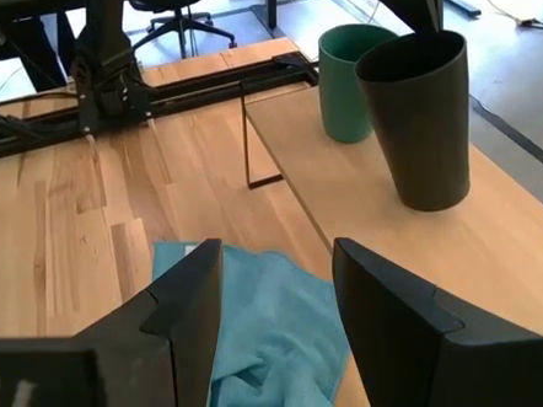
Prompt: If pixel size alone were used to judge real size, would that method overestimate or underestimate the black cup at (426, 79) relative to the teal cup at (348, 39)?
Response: Overestimate

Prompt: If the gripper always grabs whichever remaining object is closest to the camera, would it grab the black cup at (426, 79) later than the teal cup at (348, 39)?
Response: No

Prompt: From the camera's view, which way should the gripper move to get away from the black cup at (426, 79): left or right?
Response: Left

